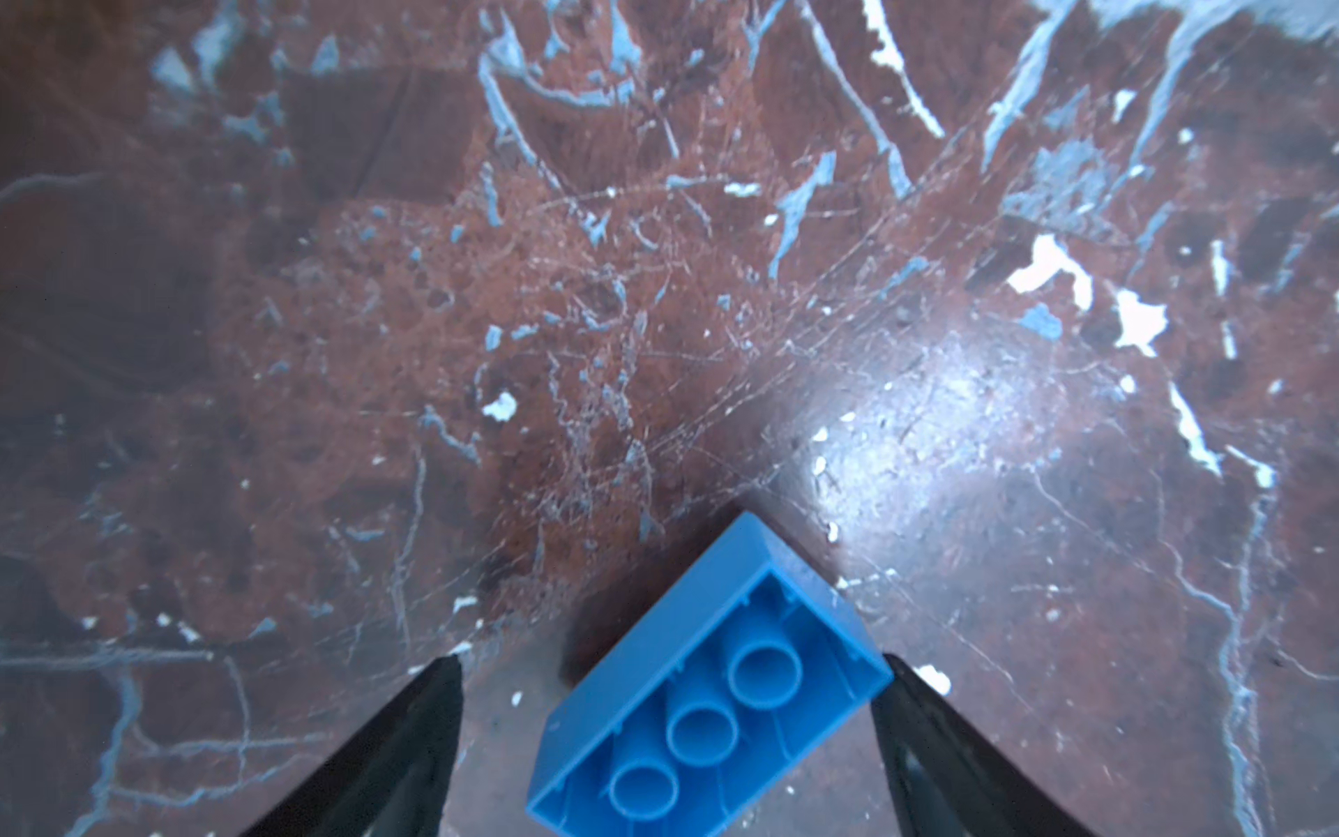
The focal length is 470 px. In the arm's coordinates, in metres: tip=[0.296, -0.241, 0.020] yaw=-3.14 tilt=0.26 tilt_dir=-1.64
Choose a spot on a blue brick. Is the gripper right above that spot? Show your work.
Blue brick: pixel (706, 696)
Where the gripper would land: (663, 688)
Offset right in the image: about 0.007 m
Offset up in the image: about 0.006 m
Image right, in the arm's axes = (cos(yaw), sin(yaw)) = (cos(-3.14), sin(-3.14)) = (-1.000, -0.002)
Image up, in the arm's axes = (-sin(yaw), cos(yaw)) = (0.002, -1.000)
Move = offset right * image right + offset up * image up = 0.007 * (-1.000, -0.002) + 0.006 * (0.002, -1.000) = (-0.007, -0.006) m
Target = tip + move = (0.296, -0.241) + (-0.007, -0.006) = (0.289, -0.247) m
Length of the move = sqrt((-0.007)^2 + (-0.006)^2) = 0.009 m
Lined up (within 0.02 m)? 0.009 < 0.02, so yes
